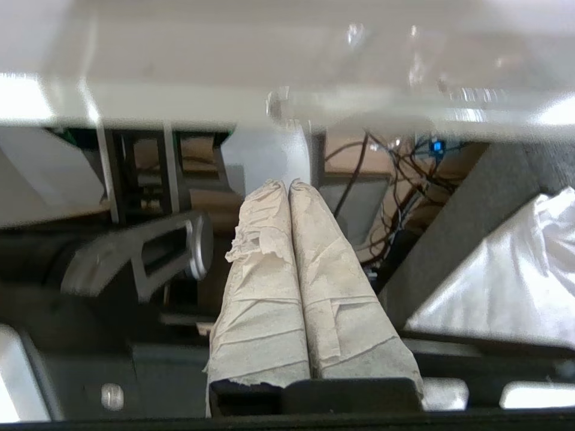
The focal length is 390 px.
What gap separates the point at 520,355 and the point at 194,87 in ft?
0.583

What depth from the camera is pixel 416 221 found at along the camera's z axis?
1.074 m

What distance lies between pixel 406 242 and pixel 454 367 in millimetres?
970

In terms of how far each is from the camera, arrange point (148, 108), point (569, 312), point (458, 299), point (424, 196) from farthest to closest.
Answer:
point (424, 196) > point (458, 299) > point (569, 312) > point (148, 108)

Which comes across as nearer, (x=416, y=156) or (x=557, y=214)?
(x=557, y=214)

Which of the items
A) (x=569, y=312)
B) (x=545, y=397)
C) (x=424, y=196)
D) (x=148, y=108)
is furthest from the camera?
(x=424, y=196)

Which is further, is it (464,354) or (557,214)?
(557,214)

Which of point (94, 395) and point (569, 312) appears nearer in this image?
point (94, 395)

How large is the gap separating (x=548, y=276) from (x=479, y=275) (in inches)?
7.01

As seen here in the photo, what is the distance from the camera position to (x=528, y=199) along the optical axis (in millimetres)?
665

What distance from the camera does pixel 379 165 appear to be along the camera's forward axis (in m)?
0.983

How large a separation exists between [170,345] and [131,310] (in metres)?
0.036

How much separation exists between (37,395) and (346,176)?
0.870 meters

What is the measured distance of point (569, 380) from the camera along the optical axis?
0.567ft

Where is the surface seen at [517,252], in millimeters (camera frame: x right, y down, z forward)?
(370, 61, 649)

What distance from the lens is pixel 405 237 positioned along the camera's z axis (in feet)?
3.630

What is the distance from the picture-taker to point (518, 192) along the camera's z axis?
696mm

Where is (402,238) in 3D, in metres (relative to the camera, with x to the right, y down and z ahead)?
(0.320, 0.065, 1.107)

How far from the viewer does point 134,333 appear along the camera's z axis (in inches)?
7.33

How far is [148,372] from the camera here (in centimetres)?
17.9

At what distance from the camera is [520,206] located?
2.238ft

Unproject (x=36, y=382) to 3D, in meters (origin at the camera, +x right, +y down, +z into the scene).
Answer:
(-0.135, 0.090, 0.192)

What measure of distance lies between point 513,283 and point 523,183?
0.565ft
